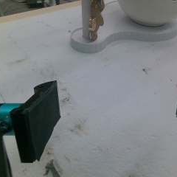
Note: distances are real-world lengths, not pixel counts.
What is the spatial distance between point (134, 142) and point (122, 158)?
0.81 inches

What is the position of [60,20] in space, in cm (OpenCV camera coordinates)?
(-5.6, -13.4, 32.4)

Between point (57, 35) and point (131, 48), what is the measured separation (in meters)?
0.130

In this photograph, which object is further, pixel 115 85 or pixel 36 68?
pixel 36 68

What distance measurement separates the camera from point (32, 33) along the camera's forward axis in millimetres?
288

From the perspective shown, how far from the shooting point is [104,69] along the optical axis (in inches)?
8.80

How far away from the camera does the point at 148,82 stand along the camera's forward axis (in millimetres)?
207

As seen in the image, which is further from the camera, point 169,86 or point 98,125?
point 169,86

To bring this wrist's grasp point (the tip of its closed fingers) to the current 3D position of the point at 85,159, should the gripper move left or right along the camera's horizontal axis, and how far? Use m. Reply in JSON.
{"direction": "left", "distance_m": 0.023}

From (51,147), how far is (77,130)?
0.028 m

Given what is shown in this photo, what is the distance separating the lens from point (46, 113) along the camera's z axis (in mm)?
89

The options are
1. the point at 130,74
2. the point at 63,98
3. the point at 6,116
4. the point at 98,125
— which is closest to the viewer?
the point at 6,116

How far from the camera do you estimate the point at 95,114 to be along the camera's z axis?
17.2 centimetres

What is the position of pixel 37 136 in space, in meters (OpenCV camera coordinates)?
(-0.024, 0.023, 0.079)

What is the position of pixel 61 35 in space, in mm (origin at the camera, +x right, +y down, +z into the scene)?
(-46, -92, 285)

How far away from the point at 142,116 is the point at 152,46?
0.491 ft

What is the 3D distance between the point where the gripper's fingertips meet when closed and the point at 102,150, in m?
0.060

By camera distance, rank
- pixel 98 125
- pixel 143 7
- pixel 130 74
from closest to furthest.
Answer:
pixel 98 125 < pixel 130 74 < pixel 143 7

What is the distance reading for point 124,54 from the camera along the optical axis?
0.822 ft

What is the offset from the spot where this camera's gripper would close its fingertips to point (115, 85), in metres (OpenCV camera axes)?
(0.014, -0.011, 0.090)

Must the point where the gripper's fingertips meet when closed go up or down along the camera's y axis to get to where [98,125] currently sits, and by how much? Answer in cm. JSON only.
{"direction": "down", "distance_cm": 3.0}

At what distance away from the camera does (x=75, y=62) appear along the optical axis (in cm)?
23.4

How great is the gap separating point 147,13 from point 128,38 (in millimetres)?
50

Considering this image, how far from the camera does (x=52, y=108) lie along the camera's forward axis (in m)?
0.098

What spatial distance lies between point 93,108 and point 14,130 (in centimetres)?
11.2

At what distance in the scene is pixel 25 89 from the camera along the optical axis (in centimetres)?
19.7

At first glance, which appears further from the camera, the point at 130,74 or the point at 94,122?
the point at 130,74
